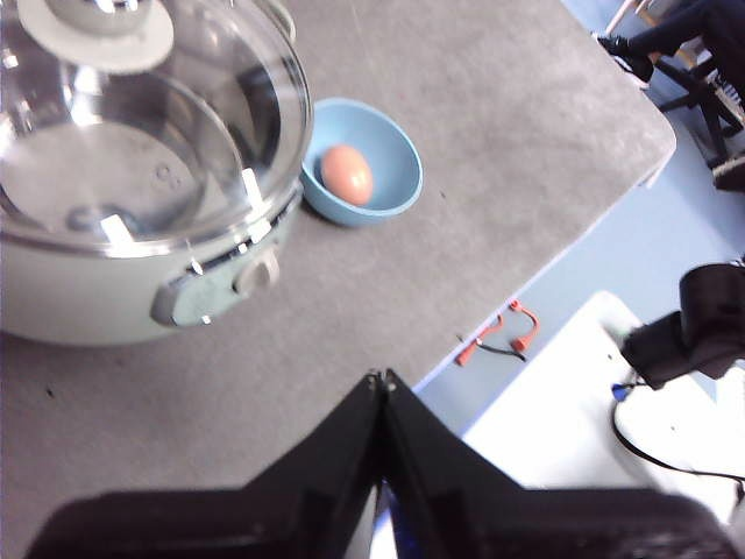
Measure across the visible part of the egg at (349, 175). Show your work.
Actual size ≈ 4.7 cm
Edge pixels: (321, 175), (371, 175)
Size in the image = 371 - 321 = 50 px
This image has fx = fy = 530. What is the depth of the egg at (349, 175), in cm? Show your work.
Distance = focal length * actual size / size in the image = 530 * 4.7 / 50 = 49.8 cm
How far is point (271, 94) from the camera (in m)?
0.36
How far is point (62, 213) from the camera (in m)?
0.35
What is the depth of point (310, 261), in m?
0.45
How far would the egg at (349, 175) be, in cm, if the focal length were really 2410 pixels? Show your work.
Distance = focal length * actual size / size in the image = 2410 * 4.7 / 50 = 226.5 cm
